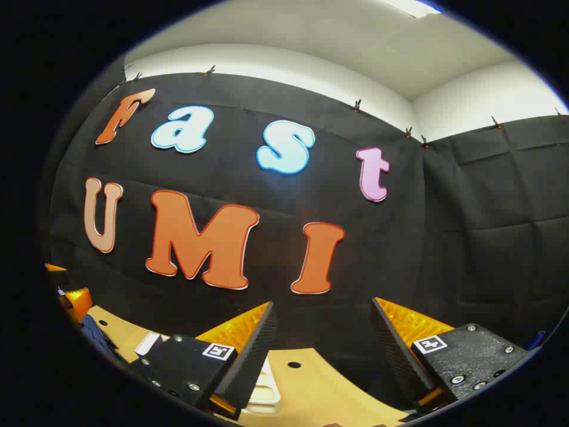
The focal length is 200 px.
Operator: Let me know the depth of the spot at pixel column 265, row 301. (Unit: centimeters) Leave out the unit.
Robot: 61.4
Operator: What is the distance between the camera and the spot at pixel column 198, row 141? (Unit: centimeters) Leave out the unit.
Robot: 57.6
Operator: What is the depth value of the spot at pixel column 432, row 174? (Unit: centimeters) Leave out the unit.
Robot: 79.2
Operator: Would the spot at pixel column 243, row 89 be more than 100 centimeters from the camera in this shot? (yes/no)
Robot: No.
